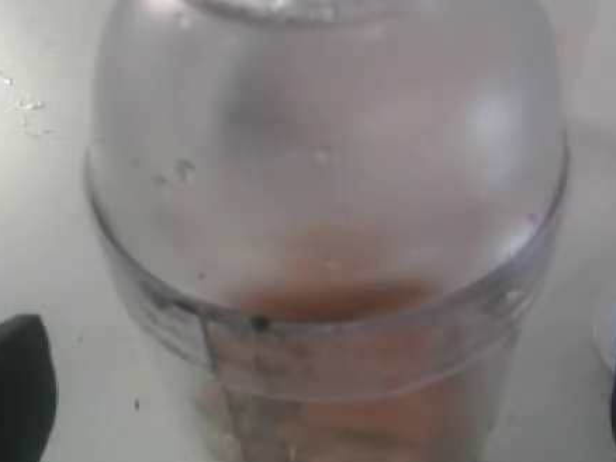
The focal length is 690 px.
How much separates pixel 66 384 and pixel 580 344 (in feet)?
0.64

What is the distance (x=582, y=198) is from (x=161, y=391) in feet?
0.66

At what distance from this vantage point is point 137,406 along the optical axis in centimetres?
25.9

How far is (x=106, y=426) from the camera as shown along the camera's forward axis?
0.26 m

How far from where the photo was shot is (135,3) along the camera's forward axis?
30.3cm

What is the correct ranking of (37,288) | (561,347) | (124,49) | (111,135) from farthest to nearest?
(124,49)
(111,135)
(37,288)
(561,347)

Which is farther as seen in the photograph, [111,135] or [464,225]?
[111,135]

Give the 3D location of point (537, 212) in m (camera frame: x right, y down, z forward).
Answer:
(0.104, -0.008, 0.310)

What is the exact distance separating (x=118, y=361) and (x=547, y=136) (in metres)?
0.23

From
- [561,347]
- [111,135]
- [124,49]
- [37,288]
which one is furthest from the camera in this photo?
[124,49]

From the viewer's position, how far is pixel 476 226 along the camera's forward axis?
0.30 meters

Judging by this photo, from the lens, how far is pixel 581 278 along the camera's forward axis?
283 millimetres

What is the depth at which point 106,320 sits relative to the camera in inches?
11.30

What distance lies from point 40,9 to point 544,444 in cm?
41.6

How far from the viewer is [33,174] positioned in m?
0.35

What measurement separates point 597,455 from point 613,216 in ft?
0.38

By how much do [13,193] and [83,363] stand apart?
0.379ft

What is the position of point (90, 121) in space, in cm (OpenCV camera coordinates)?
(-11.8, -6.0, 38.2)

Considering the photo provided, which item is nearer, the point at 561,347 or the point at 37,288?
the point at 561,347

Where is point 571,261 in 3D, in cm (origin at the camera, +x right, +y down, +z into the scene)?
(11.1, 1.3, 28.9)

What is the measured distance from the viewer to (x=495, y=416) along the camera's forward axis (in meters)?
0.24

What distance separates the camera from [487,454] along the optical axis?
237 millimetres

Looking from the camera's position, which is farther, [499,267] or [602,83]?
[602,83]
